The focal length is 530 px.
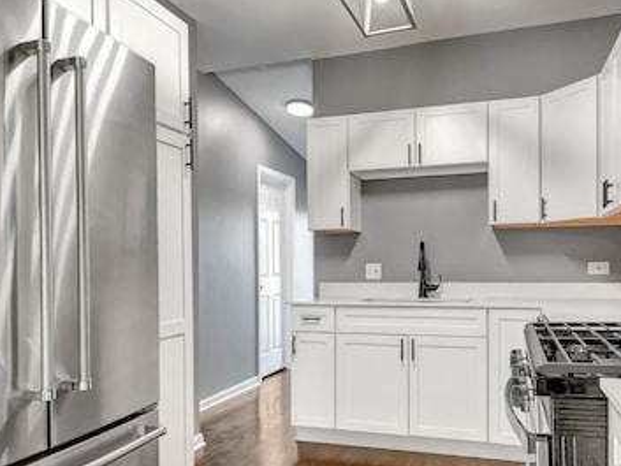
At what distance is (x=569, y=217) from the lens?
2.97m

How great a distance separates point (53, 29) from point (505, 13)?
277 cm

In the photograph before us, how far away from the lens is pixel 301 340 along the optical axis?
3274 mm

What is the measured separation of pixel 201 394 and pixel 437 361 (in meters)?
1.98

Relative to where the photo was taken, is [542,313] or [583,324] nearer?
[583,324]

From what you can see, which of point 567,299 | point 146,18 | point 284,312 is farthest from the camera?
point 284,312

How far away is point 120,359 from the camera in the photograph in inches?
59.6

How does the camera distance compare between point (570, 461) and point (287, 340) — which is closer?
point (570, 461)

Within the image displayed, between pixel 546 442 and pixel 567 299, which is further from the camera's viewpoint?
pixel 567 299

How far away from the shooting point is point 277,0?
3191 mm

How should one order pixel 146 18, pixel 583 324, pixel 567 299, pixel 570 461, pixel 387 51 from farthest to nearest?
pixel 387 51 → pixel 567 299 → pixel 146 18 → pixel 583 324 → pixel 570 461

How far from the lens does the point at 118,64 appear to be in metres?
1.58

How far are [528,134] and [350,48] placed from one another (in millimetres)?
1412

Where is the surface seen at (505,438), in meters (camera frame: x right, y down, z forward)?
(1.08, 1.14, 2.79)

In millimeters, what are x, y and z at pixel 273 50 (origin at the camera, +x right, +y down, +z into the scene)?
(-248, -1298, 3865)

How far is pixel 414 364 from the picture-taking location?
9.86 feet

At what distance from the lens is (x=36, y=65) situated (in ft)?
4.26

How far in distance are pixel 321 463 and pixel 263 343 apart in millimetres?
2277

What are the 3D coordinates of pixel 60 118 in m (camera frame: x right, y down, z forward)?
(-0.59, -0.27, 1.33)

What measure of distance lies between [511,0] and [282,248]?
131 inches

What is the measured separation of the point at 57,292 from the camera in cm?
129

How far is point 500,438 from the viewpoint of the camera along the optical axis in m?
2.80

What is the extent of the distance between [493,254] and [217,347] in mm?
2296
